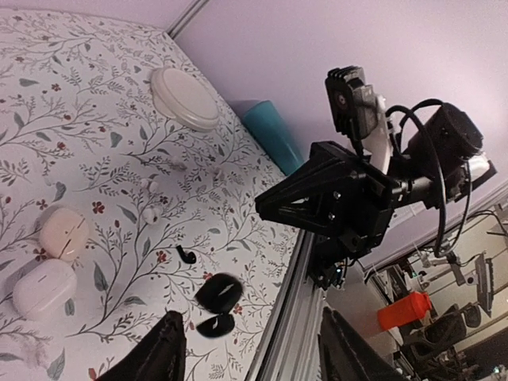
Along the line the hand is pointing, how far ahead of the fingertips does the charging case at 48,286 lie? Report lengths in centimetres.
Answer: Around 5.6 cm to go.
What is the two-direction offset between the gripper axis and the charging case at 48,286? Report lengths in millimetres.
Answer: Move the gripper 168 mm left and 60 mm down.
